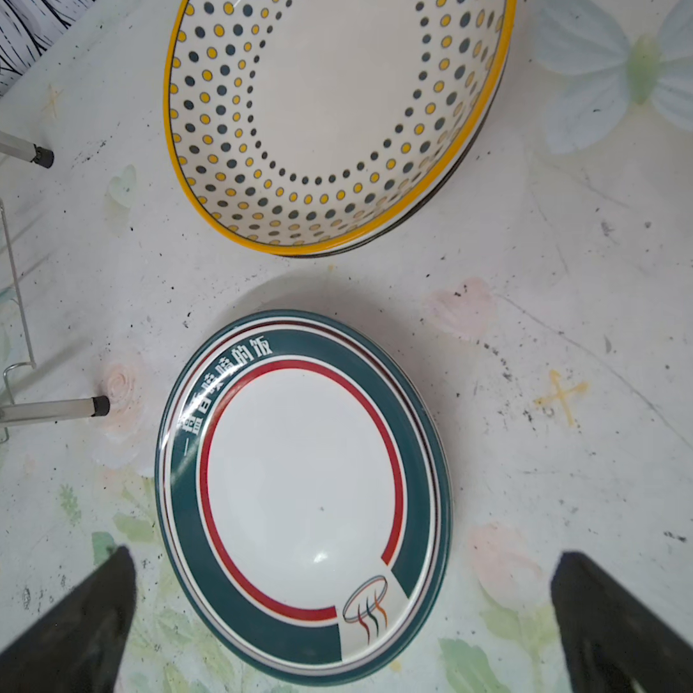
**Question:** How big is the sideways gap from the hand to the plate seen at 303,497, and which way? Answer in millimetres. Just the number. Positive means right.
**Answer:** -23

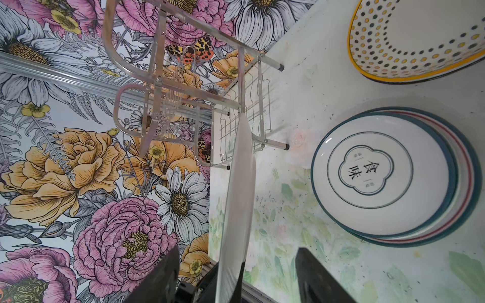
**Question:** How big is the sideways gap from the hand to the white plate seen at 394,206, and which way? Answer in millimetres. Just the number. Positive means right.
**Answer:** +239

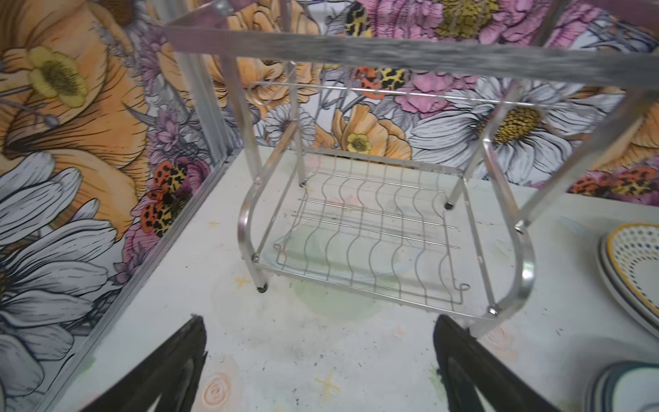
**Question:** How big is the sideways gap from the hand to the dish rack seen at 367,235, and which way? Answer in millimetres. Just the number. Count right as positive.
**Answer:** +90

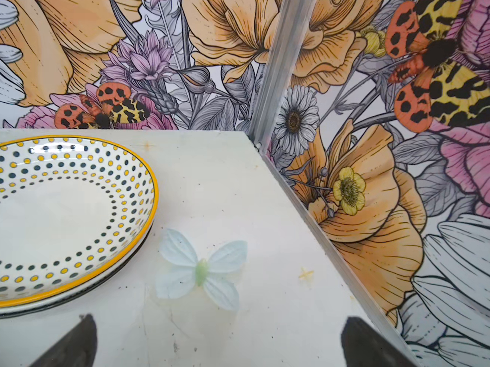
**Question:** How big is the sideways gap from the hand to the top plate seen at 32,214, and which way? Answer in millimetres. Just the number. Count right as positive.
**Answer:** -186

